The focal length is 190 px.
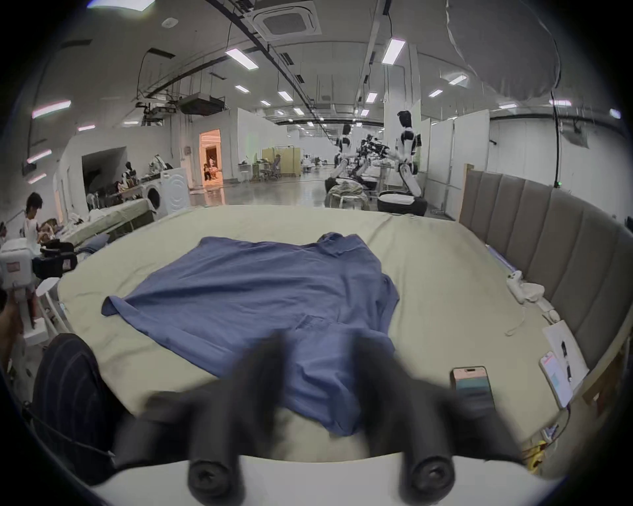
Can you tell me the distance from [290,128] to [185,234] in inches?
321.55

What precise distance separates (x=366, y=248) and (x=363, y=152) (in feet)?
12.248

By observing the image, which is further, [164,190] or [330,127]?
[330,127]

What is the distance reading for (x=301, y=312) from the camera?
1.121 ft

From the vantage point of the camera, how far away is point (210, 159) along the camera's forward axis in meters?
6.561

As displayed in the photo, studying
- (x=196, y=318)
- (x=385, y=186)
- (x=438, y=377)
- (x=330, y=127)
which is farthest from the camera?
(x=330, y=127)

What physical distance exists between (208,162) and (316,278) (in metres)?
8.688

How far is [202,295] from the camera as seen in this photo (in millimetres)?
364

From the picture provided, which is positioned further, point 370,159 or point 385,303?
point 370,159

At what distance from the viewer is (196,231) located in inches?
29.19

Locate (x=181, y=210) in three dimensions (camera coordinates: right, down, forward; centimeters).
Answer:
(-102.6, -32.3, 116.3)

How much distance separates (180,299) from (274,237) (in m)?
0.397

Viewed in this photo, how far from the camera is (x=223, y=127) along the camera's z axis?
567.7 centimetres

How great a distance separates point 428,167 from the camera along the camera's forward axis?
11.094 feet

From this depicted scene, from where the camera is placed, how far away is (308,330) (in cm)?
29.9

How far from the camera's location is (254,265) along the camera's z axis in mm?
476

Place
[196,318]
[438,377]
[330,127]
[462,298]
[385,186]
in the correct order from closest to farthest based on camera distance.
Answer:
1. [438,377]
2. [196,318]
3. [462,298]
4. [385,186]
5. [330,127]

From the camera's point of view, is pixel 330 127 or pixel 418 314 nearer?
pixel 418 314

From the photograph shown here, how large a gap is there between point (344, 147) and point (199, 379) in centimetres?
401.2

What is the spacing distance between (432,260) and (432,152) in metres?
3.925

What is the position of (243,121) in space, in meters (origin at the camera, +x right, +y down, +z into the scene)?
(-2.890, -5.215, 5.852)

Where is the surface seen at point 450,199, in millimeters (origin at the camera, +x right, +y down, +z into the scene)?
(2312, -920, 2614)

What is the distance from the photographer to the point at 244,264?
0.481 metres
